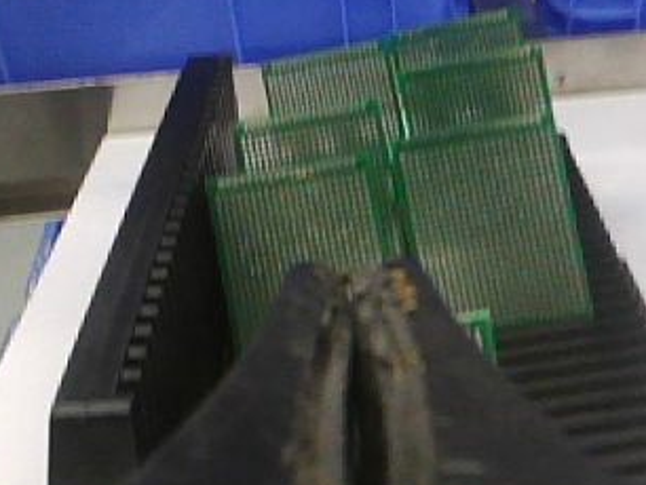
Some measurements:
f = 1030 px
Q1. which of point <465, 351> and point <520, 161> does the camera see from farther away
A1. Point <520, 161>.

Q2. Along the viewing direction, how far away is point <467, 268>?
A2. Roughly 0.380 m.

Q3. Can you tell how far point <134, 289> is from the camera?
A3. Roughly 0.313 m.

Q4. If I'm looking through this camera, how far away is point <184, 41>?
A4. Roughly 0.603 m.

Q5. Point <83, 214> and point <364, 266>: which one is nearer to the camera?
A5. Point <364, 266>.

